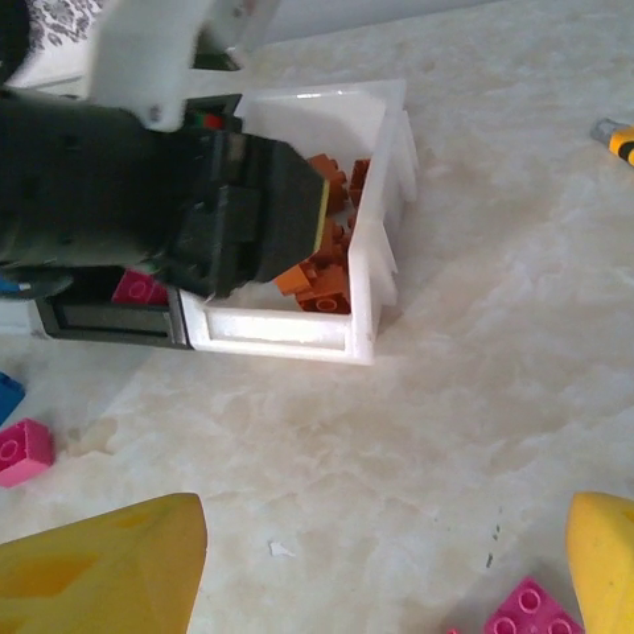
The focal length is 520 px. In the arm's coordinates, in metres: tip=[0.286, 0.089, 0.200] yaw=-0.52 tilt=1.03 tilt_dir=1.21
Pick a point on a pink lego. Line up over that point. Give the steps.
Pink lego: pixel (531, 614)
Spot straight below the gripper: (481, 598)
Offset right in the image: about 0.022 m
Offset up in the image: about -0.008 m
Image right, in the arm's axes = (cos(yaw), sin(yaw)) = (cos(-0.52), sin(-0.52)) = (0.868, -0.497)
Image up, in the arm's axes = (-sin(yaw), cos(yaw)) = (0.497, 0.868)
Move = offset right * image right + offset up * image up = 0.022 * (0.868, -0.497) + (-0.008) * (0.497, 0.868) = (0.015, -0.018) m
Target = tip + move = (0.286, 0.089) + (0.015, -0.018) = (0.301, 0.071) m
Length of the move = sqrt(0.015^2 + (-0.018)^2) = 0.023 m
Lined up to begin with (within 0.02 m)? 0.023 >= 0.02, so no
